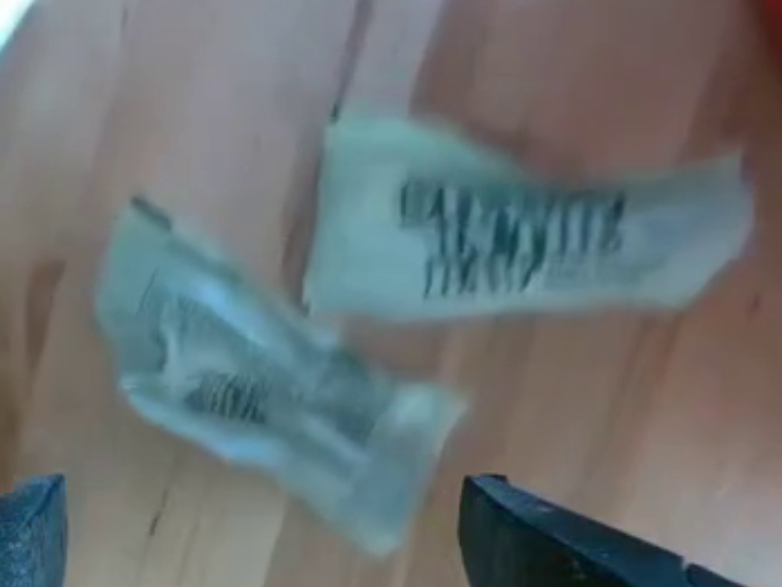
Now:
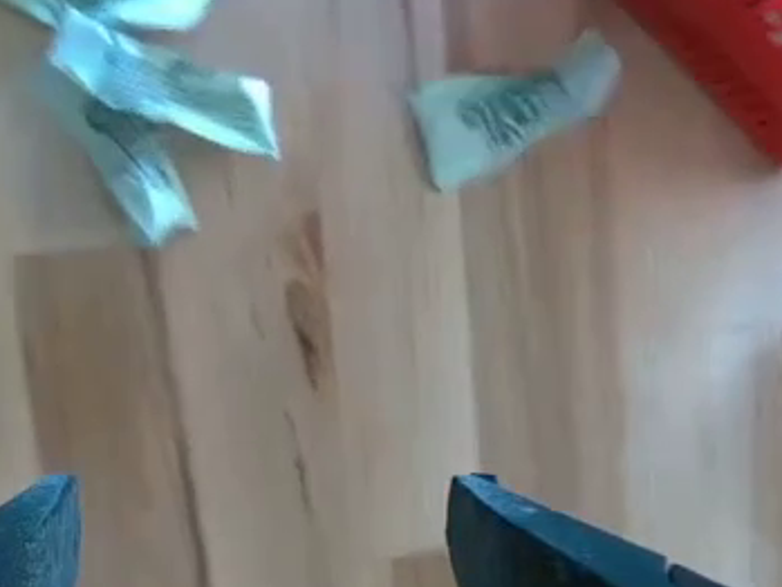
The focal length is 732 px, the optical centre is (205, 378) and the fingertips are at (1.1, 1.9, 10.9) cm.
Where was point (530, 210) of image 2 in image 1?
[485, 395]
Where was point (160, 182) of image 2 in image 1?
out of view
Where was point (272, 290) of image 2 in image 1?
out of view
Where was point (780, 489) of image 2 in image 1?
out of view
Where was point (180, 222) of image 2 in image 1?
out of view
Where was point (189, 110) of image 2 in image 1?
out of view
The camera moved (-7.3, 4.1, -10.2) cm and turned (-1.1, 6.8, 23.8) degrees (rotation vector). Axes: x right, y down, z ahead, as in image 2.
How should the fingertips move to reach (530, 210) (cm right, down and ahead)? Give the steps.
Same point in image 1: (485, 395)
Lens distortion: small
Corrected for the turn = (485, 395) rotated by (1.1, -6.8, -23.8) degrees = (373, 288)
Shift in x = 373 - 530 = -157 px
Pixels from centre = 373 - 205 = 168 px
Depth = (focal length · move right - pixels from centre · move ahead) / shift = (732 · (-7.3) - 168 · (-10.2)) / (-157) = (-5343.6 - (-1713.6)) / (-157) = -3630 / (-157) = 23.1 cm
Right of the camera = (x - centre x) · depth / focal length = (530 - 205) · 23.1 / 732 = 10.3 cm
Down from the camera = (y - centre y) · depth / focal length = (210 - 378) · 23.1 / 732 = -5.3 cm
From the fingertips = (right, down, depth) - fingertips = (10.3, -5.3, 23.1) - (1.1, 1.9, 10.9) = (9.2, -7.2, 12.2) cm
Between the fingers? no
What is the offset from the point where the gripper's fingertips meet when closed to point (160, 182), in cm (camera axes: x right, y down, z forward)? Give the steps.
Same point in image 1: out of view, so can't triangulate
Estimated depth ≈ 18.3 cm
Right of the camera = (x - centre x) · depth / focal length = (160 - 205) · 18.3 / 732 = -1.1 cm
Down from the camera = (y - centre y) · depth / focal length = (182 - 378) · 18.3 / 732 = -4.9 cm
From the fingertips = (right, down, depth) - fingertips = (-1.1, -4.9, 18.3) - (1.1, 1.9, 10.9) = (-2.2, -6.8, 7.4) cm
Between the fingers? no
